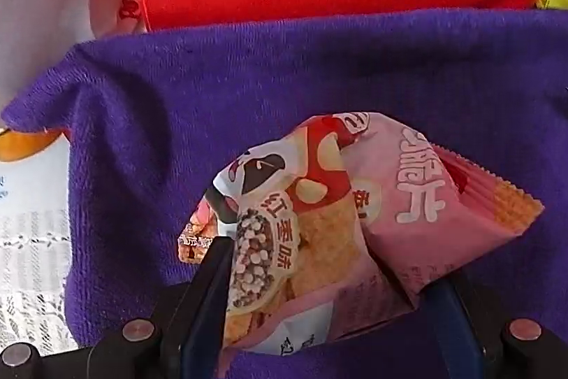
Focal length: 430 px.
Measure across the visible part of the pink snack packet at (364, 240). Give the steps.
Actual size ≈ 5.4 cm
Opposite edges: (305, 121), (401, 313)
Size in the image = √((401 − 305)² + (313 − 121)²) = 215 px
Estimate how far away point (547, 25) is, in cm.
21.3
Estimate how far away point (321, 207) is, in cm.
9.6
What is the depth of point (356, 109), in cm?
19.7
